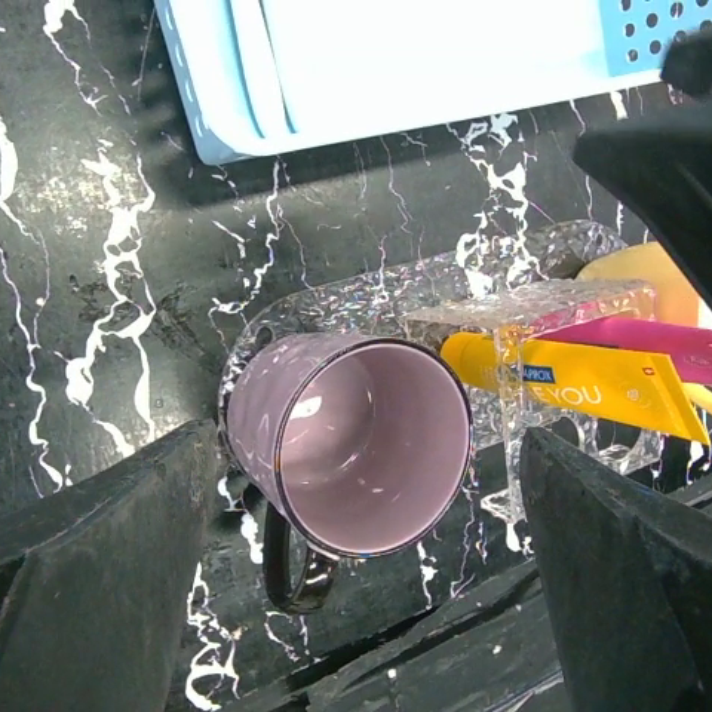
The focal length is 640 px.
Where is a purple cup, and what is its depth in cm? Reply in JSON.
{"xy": [349, 433], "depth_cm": 33.0}
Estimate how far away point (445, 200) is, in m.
0.362
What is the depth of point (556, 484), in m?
0.120
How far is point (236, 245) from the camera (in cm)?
31.1
